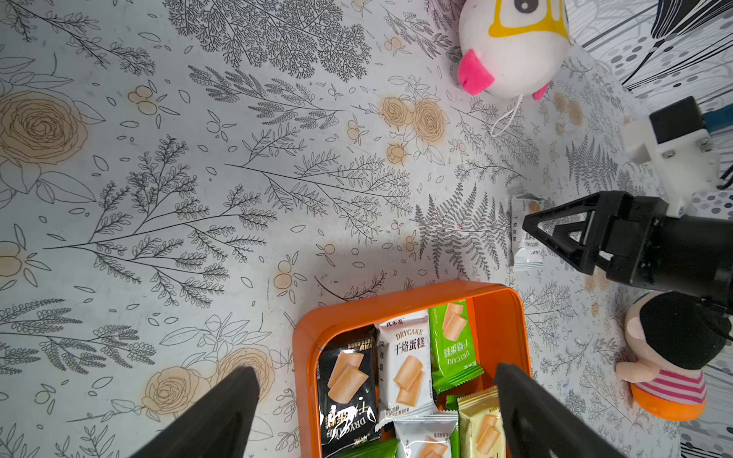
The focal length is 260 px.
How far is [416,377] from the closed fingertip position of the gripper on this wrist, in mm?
120

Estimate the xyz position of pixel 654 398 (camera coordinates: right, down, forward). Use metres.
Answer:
(0.405, 0.226, 0.368)

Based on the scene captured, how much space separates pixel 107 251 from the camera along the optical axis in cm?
15.2

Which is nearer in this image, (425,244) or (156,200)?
(156,200)

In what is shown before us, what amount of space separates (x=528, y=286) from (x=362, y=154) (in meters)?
0.25

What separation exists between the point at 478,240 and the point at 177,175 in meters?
0.27

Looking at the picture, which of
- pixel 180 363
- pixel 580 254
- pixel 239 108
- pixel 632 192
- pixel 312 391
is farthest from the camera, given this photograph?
pixel 632 192

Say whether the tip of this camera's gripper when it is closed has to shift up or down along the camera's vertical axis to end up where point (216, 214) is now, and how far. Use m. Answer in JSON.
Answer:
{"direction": "up", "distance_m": 0.061}

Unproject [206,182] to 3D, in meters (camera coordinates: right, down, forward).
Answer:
(-0.113, -0.031, 0.177)

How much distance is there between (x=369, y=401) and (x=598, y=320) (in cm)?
38.9

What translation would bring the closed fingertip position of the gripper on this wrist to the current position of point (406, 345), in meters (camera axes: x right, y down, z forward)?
(0.027, 0.032, 0.102)

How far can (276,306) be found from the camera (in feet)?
0.62

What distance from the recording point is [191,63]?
17.8 centimetres

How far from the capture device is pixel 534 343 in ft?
1.03

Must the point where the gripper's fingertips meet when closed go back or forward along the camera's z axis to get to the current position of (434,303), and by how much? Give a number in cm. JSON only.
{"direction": "forward", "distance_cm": 8.4}

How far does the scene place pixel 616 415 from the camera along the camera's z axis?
0.38 m

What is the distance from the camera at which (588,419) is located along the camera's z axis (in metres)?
0.35

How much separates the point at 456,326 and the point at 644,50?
1.791 ft

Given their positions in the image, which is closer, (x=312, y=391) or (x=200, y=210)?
(x=312, y=391)

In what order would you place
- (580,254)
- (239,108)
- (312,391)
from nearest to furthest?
1. (312,391)
2. (239,108)
3. (580,254)

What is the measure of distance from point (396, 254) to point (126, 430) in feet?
0.68

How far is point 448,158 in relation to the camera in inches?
10.78

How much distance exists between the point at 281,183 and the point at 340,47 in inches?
5.04

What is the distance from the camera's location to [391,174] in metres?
0.24

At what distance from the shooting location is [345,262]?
0.22 meters

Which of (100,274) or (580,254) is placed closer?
(100,274)

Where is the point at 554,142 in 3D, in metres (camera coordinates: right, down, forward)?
(0.258, -0.116, 0.363)
